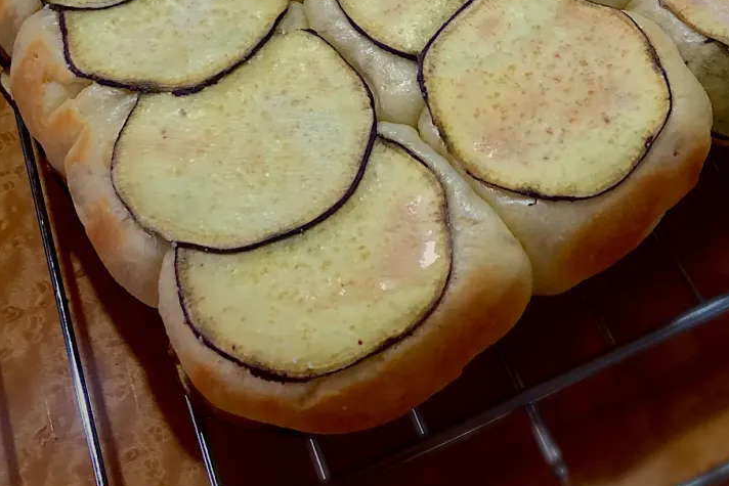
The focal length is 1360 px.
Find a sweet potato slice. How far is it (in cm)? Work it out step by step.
Pixel: (328, 277)
Endpoints: (205, 341), (446, 216)
Size in the image = √((446 − 205)² + (341 − 216)²) = 271 px
Real size ≈ 4.9 cm
Distance from the camera = focal length × real size ÷ size in the image = 1360 × 4.9 ÷ 271 = 24.6 cm
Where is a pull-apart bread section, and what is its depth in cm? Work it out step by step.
Pixel: (352, 299)
Endpoints: (186, 369), (509, 234)
Size in the image = √((509 − 186)² + (369 − 234)²) = 350 px
Real size ≈ 6.3 cm
Distance from the camera = focal length × real size ÷ size in the image = 1360 × 6.3 ÷ 350 = 24.5 cm
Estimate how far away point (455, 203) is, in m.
0.253
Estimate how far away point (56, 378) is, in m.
0.281
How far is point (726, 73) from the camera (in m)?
0.269
